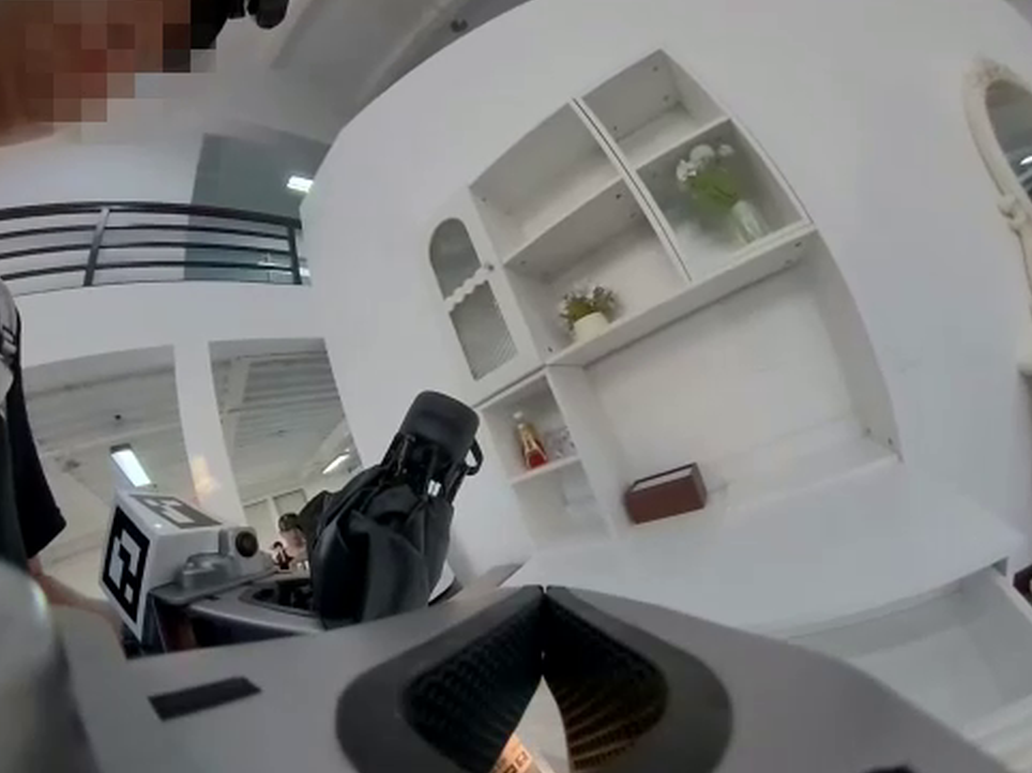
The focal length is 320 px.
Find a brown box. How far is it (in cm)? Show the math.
Pixel: (679, 491)
Opposite edges: (625, 507), (703, 484)
Apparent size = sqrt((703 - 625)^2 + (507 - 484)^2) = 81 px
Actual size ≈ 22.4 cm
Depth = focal length * actual size / apparent size = 320 * 22.4 / 81 = 88.5 cm
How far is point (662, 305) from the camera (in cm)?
68.8
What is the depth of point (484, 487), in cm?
134.0
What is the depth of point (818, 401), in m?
0.713
